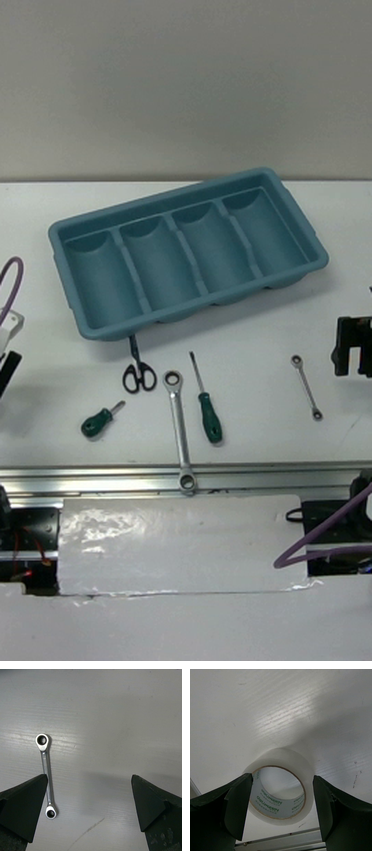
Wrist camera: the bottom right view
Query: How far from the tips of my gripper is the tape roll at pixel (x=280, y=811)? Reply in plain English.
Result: The fingertips are 86 millimeters from the tape roll at pixel (x=280, y=811).
